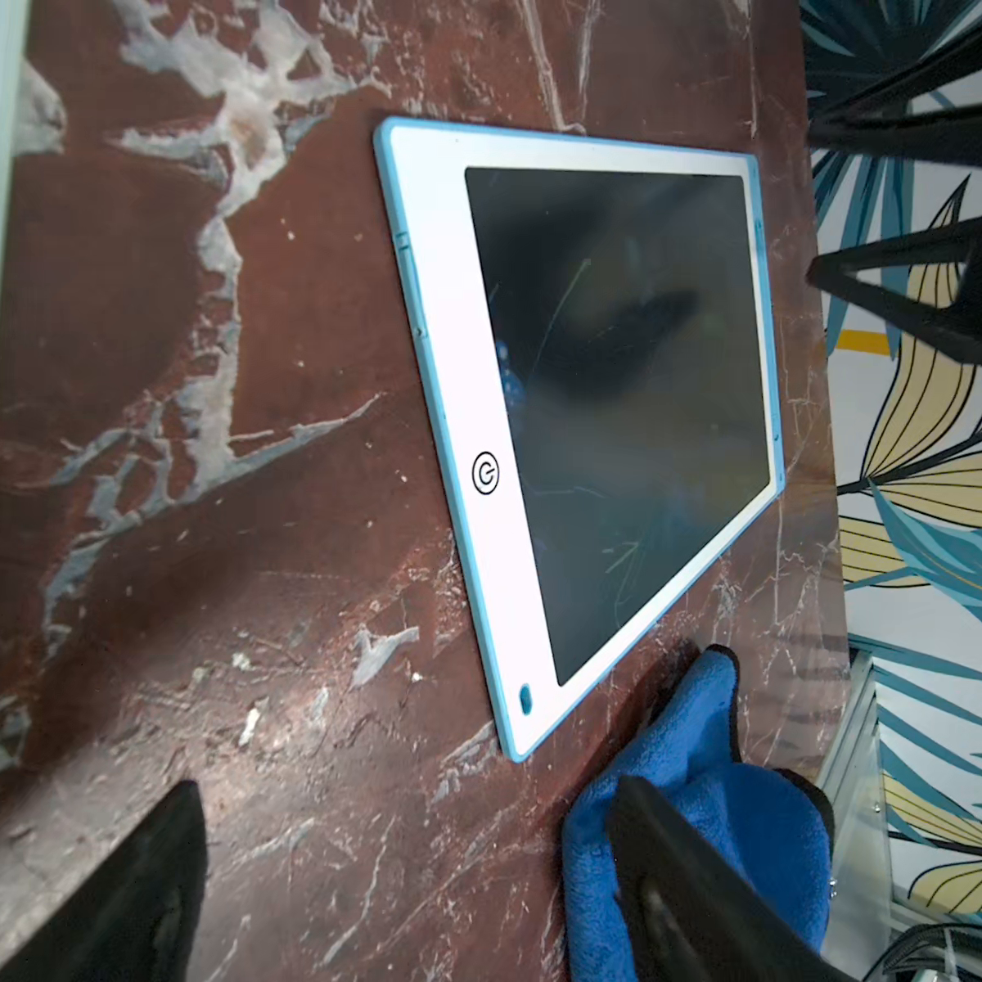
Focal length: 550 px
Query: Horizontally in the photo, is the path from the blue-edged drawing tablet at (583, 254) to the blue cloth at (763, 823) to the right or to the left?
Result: right
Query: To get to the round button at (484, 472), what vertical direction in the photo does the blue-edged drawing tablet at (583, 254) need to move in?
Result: down
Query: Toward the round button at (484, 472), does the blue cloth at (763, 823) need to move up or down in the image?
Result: up
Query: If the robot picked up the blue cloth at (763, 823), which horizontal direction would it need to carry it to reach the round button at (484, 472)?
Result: left
